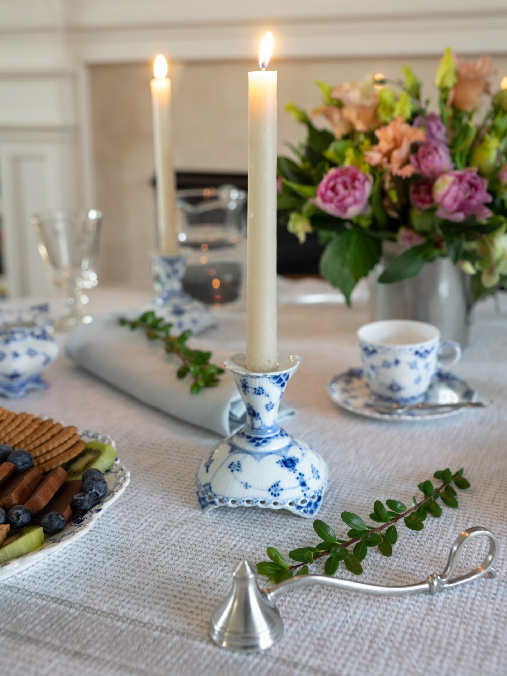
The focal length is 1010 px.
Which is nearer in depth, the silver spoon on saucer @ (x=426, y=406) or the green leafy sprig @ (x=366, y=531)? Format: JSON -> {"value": "green leafy sprig"}
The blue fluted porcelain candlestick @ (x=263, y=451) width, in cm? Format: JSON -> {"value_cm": 8.7}
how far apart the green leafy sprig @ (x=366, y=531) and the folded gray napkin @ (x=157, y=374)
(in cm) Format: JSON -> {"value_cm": 31.1}
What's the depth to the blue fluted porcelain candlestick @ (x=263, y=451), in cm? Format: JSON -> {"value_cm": 75.7}
